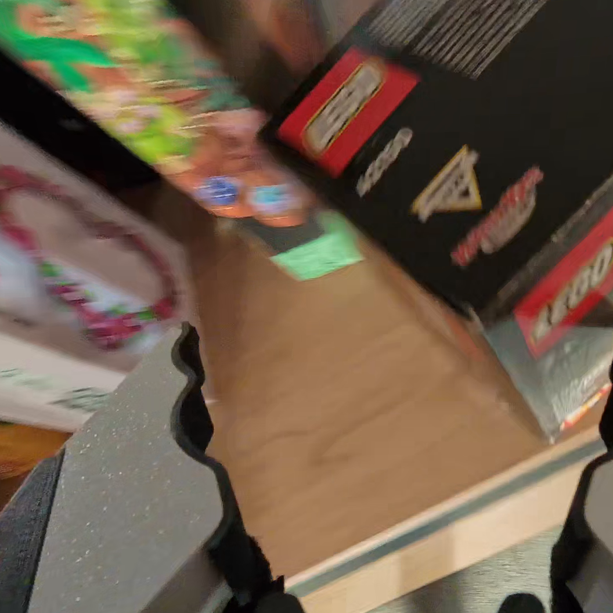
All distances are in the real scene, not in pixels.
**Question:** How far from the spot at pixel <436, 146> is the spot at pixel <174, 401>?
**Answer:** 76 mm

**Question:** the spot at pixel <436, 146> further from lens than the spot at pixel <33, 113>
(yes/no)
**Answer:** no

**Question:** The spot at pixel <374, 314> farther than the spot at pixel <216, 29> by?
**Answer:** 52 mm

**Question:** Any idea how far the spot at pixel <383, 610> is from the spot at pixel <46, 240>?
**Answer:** 834 mm

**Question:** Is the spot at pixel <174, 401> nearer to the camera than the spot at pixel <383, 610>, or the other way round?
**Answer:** the spot at pixel <174, 401>

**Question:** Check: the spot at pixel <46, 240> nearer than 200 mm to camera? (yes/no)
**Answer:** no

